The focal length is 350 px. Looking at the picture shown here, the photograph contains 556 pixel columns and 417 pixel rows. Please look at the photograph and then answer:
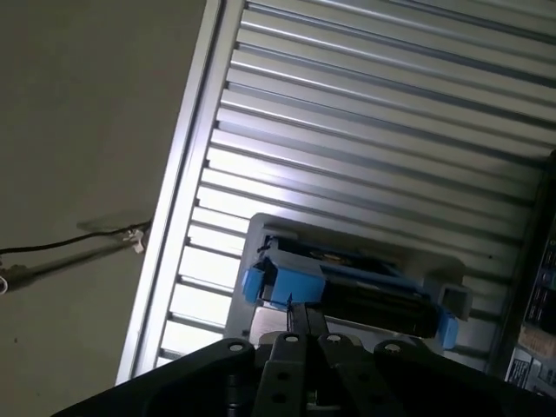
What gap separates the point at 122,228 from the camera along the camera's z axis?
46.14 inches

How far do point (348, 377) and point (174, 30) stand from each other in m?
1.298

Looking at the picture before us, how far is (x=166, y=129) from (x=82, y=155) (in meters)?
0.308

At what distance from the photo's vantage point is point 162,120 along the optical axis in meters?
1.156

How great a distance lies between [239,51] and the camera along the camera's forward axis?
33.7 centimetres

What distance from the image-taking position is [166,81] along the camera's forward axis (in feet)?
3.780

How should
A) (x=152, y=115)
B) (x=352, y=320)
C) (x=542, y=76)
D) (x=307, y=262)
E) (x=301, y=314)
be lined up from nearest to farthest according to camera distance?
1. (x=301, y=314)
2. (x=352, y=320)
3. (x=307, y=262)
4. (x=542, y=76)
5. (x=152, y=115)

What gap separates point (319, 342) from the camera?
113mm

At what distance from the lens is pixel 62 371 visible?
1200 millimetres

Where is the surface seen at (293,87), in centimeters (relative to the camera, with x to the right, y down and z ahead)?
(1.5, -12.4, 33.7)

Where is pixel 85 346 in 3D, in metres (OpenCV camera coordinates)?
(-0.671, 0.465, 1.191)

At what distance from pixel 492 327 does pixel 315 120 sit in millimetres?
272

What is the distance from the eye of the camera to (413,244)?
338mm

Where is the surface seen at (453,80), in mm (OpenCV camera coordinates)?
(172, -129, 331)

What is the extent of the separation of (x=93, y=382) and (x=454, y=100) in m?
1.388

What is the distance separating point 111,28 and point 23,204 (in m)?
0.681

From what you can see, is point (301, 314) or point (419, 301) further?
point (419, 301)

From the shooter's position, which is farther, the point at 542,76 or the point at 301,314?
the point at 542,76

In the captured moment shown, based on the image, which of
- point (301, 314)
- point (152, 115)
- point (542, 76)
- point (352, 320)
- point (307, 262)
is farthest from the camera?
point (152, 115)

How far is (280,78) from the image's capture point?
13.29 inches

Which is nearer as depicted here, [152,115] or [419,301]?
[419,301]

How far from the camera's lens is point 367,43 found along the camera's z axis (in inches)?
13.11

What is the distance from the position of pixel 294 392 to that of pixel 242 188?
273mm
